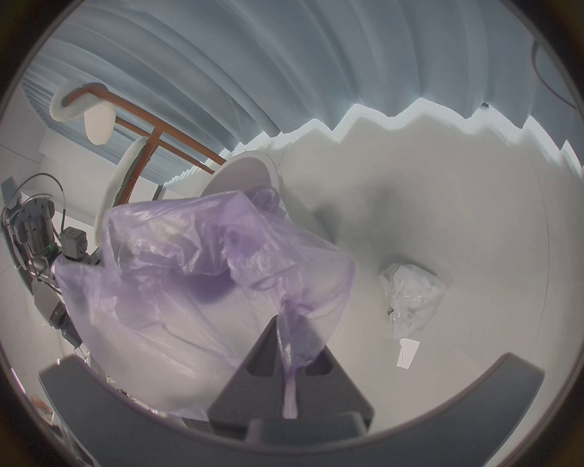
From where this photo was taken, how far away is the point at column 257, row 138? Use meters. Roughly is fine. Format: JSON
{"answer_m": 0.68}
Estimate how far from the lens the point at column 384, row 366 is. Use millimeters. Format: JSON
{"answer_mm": 201}
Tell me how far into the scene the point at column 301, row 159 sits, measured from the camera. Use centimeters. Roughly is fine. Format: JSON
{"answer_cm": 48}
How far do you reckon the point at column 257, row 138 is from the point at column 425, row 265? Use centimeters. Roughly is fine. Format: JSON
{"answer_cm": 80}
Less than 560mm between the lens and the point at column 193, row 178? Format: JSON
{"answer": false}
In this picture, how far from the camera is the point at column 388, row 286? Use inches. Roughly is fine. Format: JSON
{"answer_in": 9}
